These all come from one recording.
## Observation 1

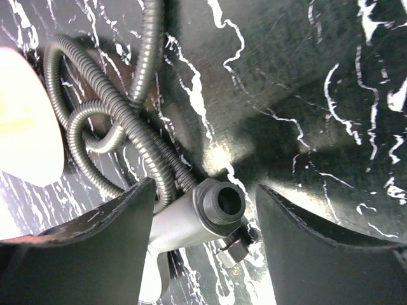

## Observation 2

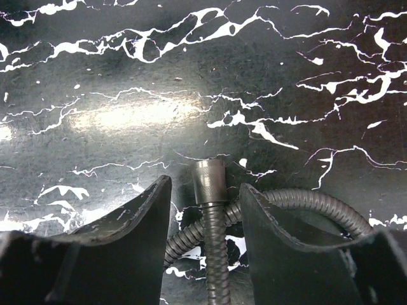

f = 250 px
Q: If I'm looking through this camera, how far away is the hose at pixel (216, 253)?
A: 14.4 cm
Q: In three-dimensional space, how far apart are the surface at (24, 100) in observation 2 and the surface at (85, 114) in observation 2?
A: 4.8 cm
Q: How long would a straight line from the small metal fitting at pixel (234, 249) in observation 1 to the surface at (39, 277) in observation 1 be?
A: 13.8 cm
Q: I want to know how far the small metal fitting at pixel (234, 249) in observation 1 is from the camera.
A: 17.3 cm
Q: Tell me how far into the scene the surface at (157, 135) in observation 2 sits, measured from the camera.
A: 17.7 cm
